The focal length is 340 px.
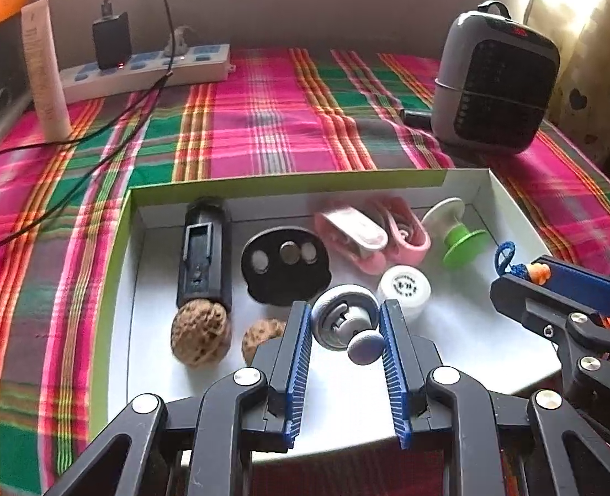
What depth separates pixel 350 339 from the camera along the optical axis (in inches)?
4.22

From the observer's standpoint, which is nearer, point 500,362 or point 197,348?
point 197,348

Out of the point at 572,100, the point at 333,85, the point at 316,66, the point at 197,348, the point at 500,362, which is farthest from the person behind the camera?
the point at 572,100

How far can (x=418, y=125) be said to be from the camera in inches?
12.20

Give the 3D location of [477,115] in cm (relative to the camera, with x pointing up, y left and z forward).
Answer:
(11.6, -15.0, 25.5)

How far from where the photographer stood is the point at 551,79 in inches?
8.62

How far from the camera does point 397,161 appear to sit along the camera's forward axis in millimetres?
270

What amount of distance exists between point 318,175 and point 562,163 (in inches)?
12.47

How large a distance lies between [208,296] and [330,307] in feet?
0.23

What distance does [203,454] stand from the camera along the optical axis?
0.06m

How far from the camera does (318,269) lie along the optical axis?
0.18m

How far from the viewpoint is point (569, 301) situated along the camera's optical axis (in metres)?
0.10

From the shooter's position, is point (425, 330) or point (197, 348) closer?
point (197, 348)

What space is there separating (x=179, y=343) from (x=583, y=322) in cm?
15.8

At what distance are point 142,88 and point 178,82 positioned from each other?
0.150ft

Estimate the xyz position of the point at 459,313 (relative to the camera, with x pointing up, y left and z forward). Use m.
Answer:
(-0.039, -0.087, 0.178)

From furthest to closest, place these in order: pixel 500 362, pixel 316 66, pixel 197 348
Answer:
pixel 316 66, pixel 500 362, pixel 197 348

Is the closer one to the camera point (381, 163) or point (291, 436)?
point (291, 436)

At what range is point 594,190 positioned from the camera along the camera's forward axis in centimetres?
27.8

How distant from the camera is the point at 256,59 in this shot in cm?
40.5

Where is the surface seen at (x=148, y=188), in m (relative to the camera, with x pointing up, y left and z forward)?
(0.033, 0.092, 0.183)

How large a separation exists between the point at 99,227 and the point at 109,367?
114 millimetres

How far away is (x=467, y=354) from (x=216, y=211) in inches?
6.27
